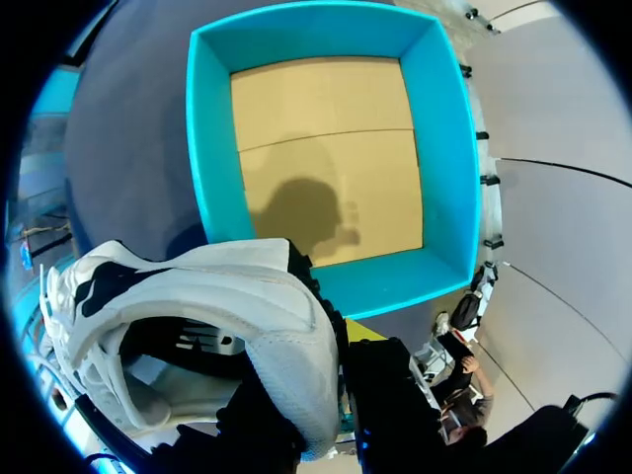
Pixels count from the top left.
Depth to the white sneaker at x=237, y=295, please. [centimeters]
Answer: 7.9 cm
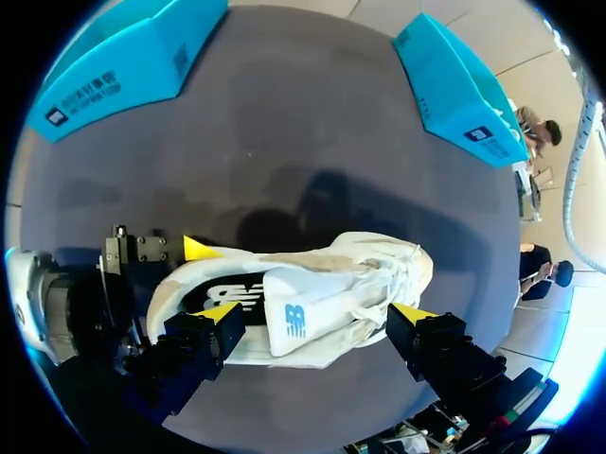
Depth to the white tongue at x=290, y=322, please. [centimeters]
Answer: 11.3 cm
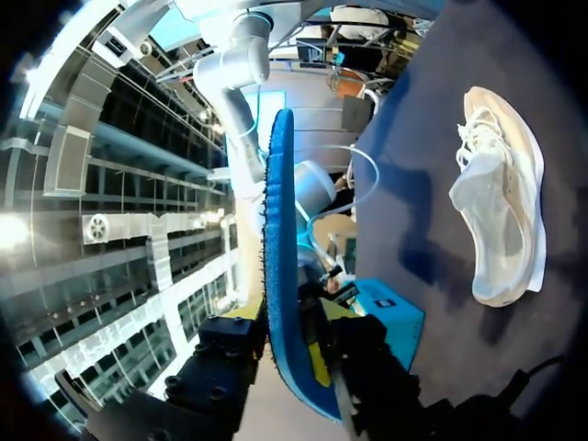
Depth to point x=442, y=193, please. [centimeters]
Answer: 31.5 cm
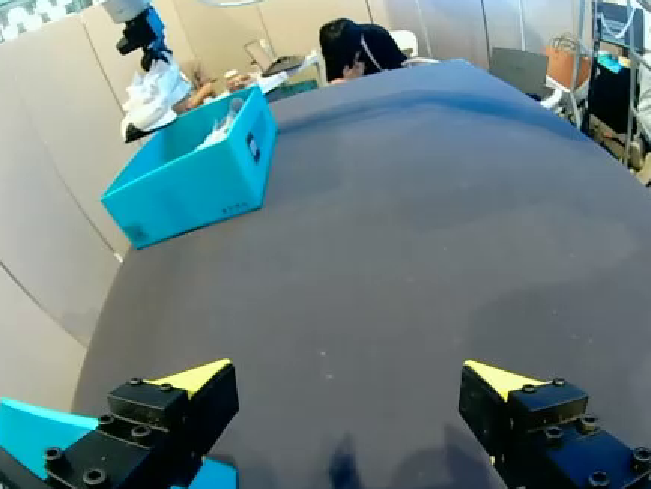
Depth to point x=269, y=119, please. [centimeters]
Answer: 73.8 cm
